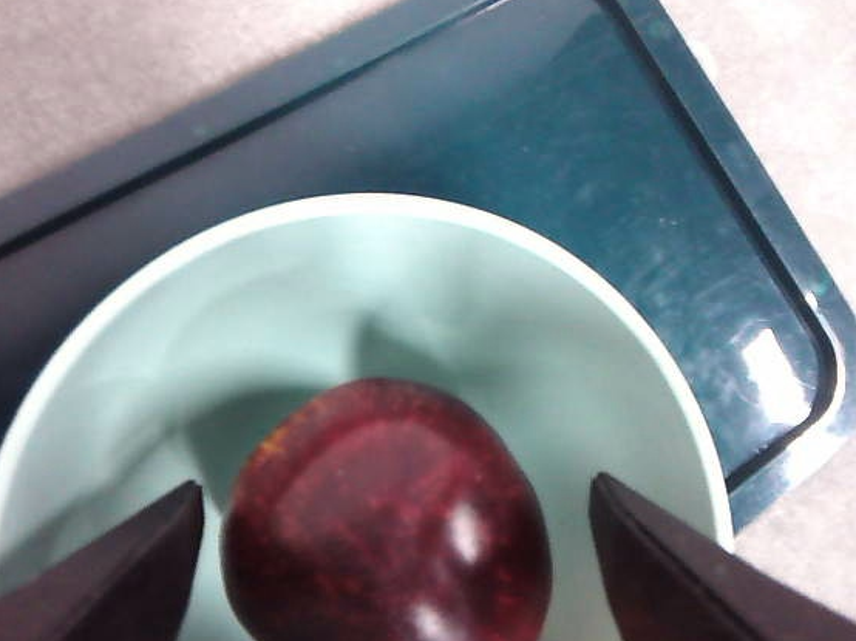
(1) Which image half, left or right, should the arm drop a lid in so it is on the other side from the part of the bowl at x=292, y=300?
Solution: right
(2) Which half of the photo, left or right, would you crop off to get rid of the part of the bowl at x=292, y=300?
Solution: left
